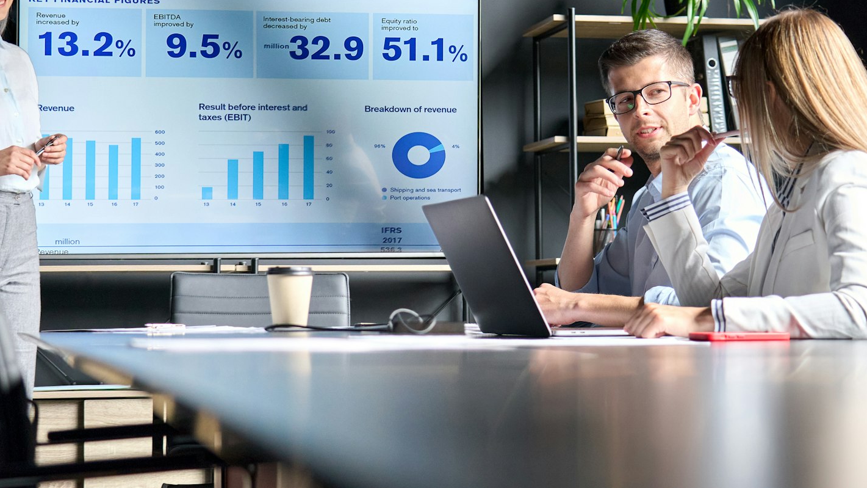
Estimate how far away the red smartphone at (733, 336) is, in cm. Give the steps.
Edge pixels: (688, 336), (790, 336)
Physical size across the view ≈ 13.0 cm
Size in pixels = 790 − 688 = 102 px
Focal length ≈ 1110 px
Distance from the camera = focal length × physical size / size in pixels = 1110 × 13.0 / 102 = 141.5 cm
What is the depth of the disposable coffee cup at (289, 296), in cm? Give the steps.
Edge pixels: (289, 266), (289, 325)
Physical size across the view ≈ 11.3 cm
Size in pixels = 325 − 266 = 59 px
Distance from the camera = focal length × physical size / size in pixels = 1110 × 11.3 / 59 = 212.6 cm
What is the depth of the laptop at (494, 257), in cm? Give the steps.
Edge pixels: (453, 199), (519, 336)
Physical size across the view ≈ 24.2 cm
Size in pixels = √((519 − 453)² + (336 − 199)²) = 152 px
Distance from the camera = focal length × physical size / size in pixels = 1110 × 24.2 / 152 = 176.7 cm
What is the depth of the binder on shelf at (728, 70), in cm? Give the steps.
Edge pixels: (727, 35), (737, 126)
Physical size across the view ≈ 36.3 cm
Size in pixels = √((737 − 727)² + (126 − 35)²) = 92 px
Distance from the camera = focal length × physical size / size in pixels = 1110 × 36.3 / 92 = 438.0 cm
